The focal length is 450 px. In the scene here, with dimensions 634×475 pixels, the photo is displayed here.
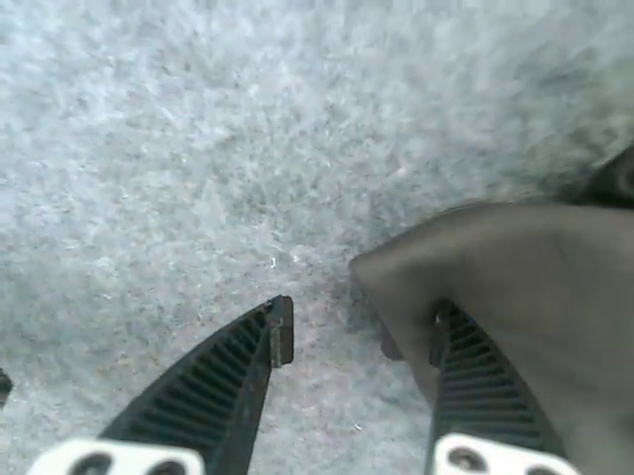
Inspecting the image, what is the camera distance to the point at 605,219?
0.346 ft

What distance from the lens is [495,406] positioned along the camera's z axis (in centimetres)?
8.8

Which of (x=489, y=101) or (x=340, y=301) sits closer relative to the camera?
(x=489, y=101)

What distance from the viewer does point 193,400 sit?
88mm

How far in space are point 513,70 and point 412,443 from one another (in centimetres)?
13.7

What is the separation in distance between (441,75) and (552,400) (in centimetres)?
10.3

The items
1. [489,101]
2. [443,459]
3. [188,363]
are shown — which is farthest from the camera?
[489,101]

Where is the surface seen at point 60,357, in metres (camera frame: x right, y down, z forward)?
(-0.091, 0.041, 0.153)

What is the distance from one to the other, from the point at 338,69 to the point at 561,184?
0.238 ft

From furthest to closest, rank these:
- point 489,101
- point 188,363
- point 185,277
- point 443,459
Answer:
1. point 185,277
2. point 489,101
3. point 188,363
4. point 443,459

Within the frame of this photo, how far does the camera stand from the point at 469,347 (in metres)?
0.11

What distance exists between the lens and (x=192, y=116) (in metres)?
0.12

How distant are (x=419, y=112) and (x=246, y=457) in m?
0.10

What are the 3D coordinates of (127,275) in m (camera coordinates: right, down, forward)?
(-0.063, 0.012, 0.142)

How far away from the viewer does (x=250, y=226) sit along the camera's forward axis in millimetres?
135

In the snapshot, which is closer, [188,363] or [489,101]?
[188,363]

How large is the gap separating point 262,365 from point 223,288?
0.04 metres

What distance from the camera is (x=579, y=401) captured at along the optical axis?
135 millimetres

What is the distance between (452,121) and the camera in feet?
0.41

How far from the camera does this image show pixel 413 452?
0.577 ft

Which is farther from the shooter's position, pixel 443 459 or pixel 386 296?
pixel 386 296

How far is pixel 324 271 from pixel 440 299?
0.04m

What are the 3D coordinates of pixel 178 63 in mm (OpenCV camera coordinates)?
(-38, -45, 117)
